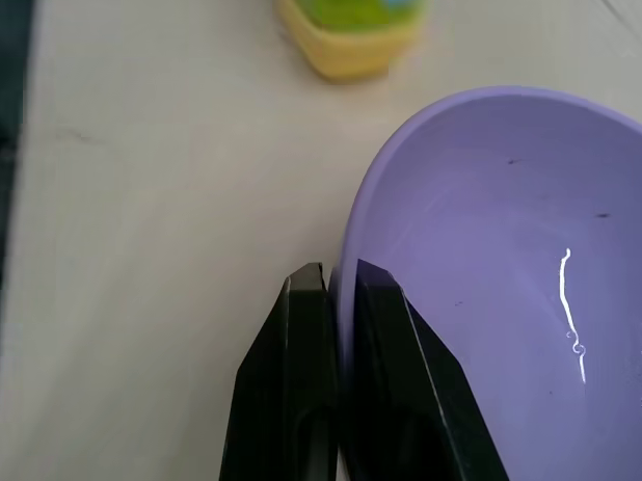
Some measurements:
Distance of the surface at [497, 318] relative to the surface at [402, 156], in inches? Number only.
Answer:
3
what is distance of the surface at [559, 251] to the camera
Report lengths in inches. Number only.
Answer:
5
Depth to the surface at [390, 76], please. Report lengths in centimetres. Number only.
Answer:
22
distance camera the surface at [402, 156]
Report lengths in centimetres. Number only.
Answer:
9
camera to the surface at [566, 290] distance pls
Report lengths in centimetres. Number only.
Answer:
14
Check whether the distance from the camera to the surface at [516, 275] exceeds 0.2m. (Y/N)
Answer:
N
